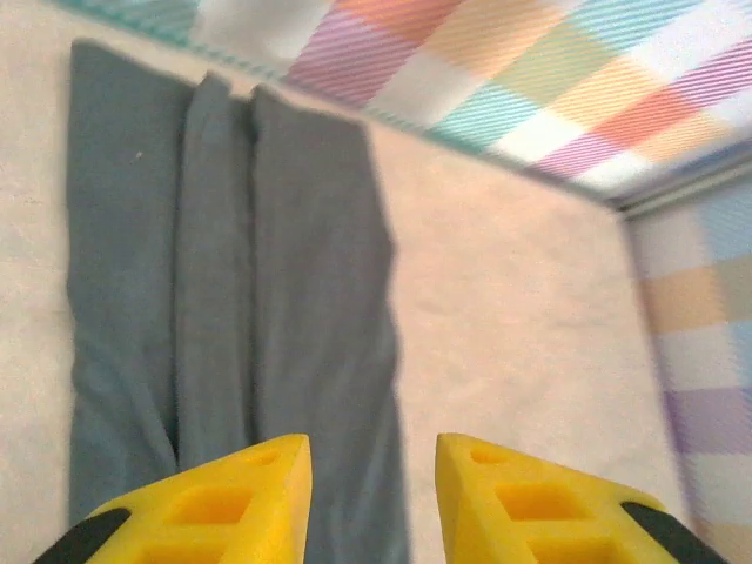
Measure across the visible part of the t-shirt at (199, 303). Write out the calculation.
Physical span ≈ 23.1 cm
Edge pixels: (70, 304), (385, 302)
Apparent span = sqrt((385 - 70)^2 + (304 - 302)^2) = 315 px
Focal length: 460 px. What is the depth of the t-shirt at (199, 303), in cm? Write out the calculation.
Distance from the camera = focal length * physical span / apparent span = 460 * 23.1 / 315 = 33.7 cm
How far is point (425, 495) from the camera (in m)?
0.374
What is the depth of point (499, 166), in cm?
56.7
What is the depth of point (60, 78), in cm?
30.3
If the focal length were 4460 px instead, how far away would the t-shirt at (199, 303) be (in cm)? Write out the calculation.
Distance from the camera = focal length * physical span / apparent span = 4460 * 23.1 / 315 = 327.1 cm
